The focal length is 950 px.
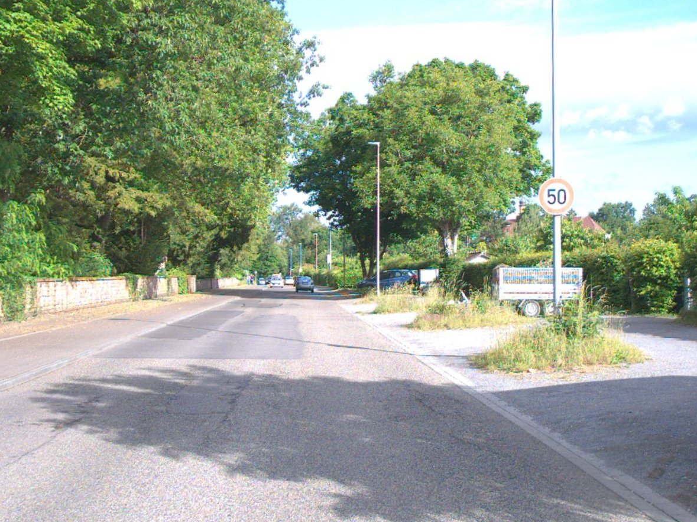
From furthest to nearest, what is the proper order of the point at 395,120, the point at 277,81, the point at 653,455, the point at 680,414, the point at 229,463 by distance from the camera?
the point at 395,120 → the point at 277,81 → the point at 680,414 → the point at 653,455 → the point at 229,463

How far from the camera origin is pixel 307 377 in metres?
12.7

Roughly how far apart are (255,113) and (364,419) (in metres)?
37.1

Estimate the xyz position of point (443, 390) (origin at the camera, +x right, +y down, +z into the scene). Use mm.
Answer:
(1171, 1519, 11728)

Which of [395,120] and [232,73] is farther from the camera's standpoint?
[395,120]

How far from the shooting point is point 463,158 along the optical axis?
54.2m

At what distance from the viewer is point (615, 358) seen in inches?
554

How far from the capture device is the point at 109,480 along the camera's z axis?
621cm

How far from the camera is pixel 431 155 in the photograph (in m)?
56.3

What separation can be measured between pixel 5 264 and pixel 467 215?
3382 cm

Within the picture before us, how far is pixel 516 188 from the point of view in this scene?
66.6 m

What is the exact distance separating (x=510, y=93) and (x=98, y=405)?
5637 centimetres

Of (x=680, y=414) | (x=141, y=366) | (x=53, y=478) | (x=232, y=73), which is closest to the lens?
(x=53, y=478)

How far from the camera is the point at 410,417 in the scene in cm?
929

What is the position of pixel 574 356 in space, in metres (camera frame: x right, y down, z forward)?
(3.35, 1.36, 14.14)

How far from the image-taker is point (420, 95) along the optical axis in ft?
177

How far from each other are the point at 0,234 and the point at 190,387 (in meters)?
16.8

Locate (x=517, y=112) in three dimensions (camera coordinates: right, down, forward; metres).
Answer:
(11.01, -9.23, 62.26)

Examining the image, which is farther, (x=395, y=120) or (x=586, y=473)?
(x=395, y=120)

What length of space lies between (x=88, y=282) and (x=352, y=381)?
29.5 metres

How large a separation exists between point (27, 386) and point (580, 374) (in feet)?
22.8

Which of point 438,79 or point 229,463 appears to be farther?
point 438,79

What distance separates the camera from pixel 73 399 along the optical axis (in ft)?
33.0
